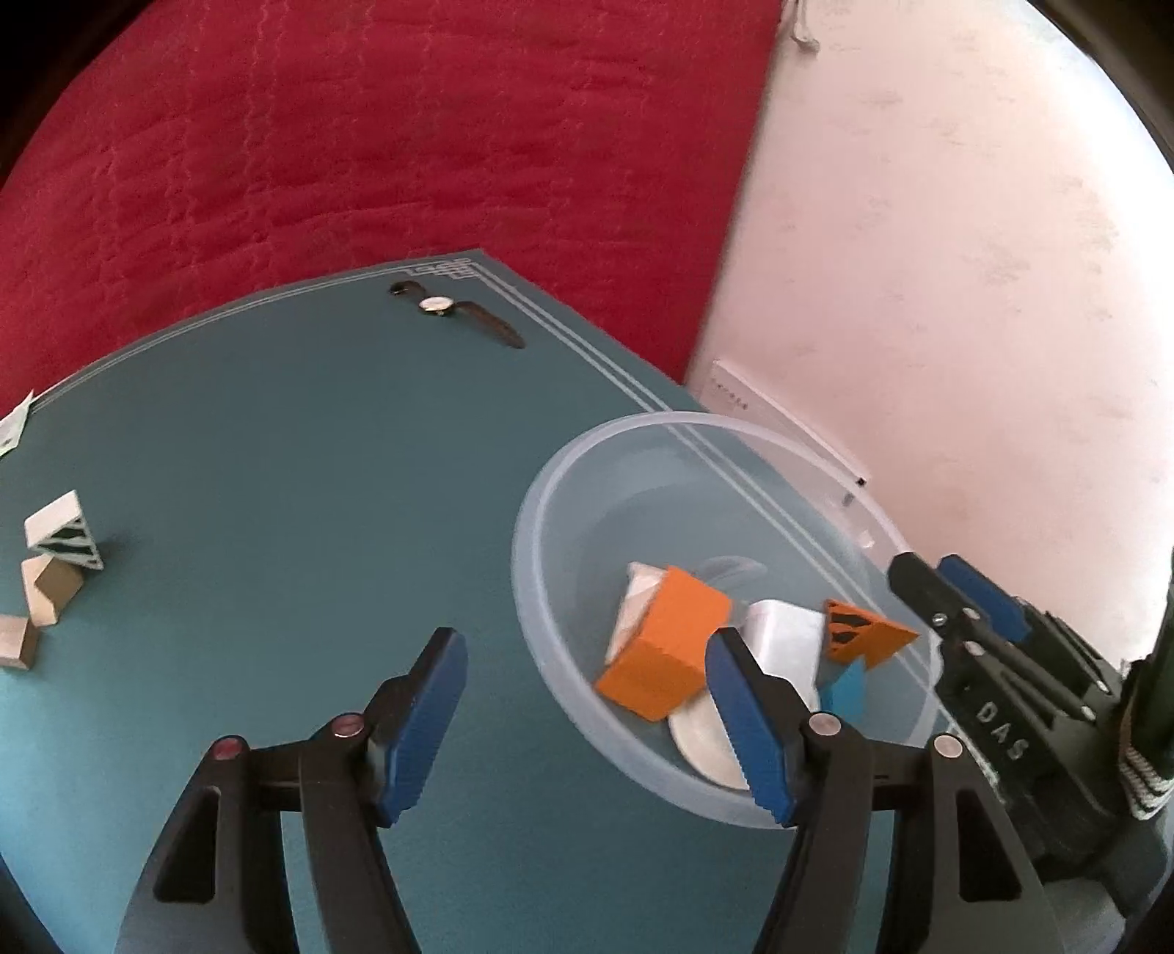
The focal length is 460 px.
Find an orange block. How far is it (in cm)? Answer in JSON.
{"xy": [658, 671], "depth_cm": 15.2}
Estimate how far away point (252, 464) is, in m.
0.215
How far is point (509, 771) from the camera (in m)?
0.147
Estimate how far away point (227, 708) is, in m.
0.130
